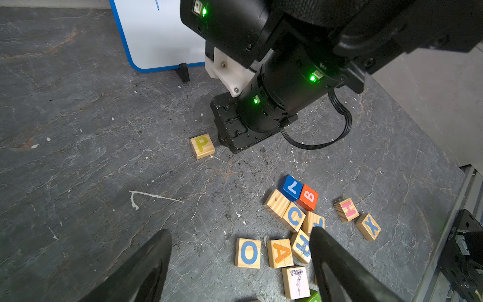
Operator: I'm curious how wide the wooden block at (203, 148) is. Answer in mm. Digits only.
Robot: 31
